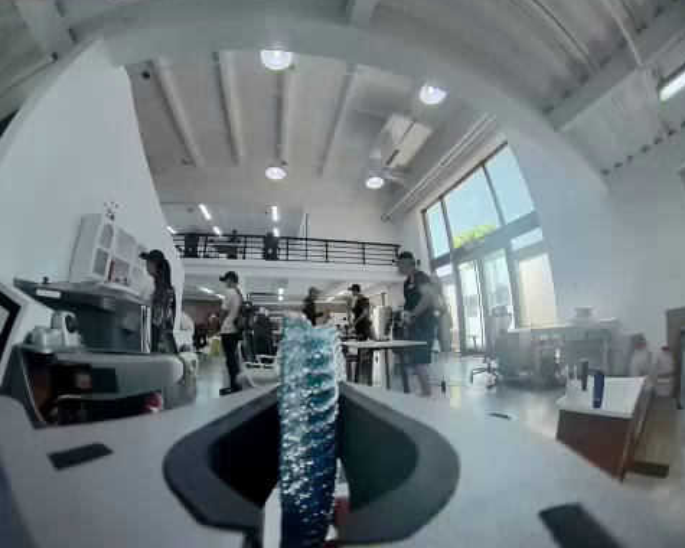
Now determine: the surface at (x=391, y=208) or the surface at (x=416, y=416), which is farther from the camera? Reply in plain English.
The surface at (x=391, y=208), I'd say.
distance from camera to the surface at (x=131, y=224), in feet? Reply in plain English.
Somewhere near 6.5 feet.
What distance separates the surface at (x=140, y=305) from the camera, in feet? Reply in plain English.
Roughly 2.8 feet from the viewpoint.
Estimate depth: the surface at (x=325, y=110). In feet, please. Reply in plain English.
That's 14.9 feet.
